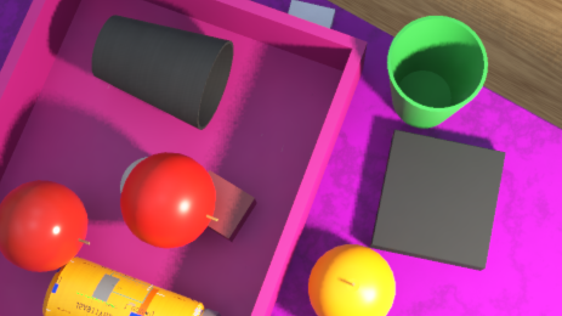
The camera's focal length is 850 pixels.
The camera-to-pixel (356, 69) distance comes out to 0.769 m.
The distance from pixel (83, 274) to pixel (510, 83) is 0.974 m.
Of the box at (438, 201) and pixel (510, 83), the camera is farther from pixel (510, 83).
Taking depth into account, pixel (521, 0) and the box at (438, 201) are 0.862 m apart.
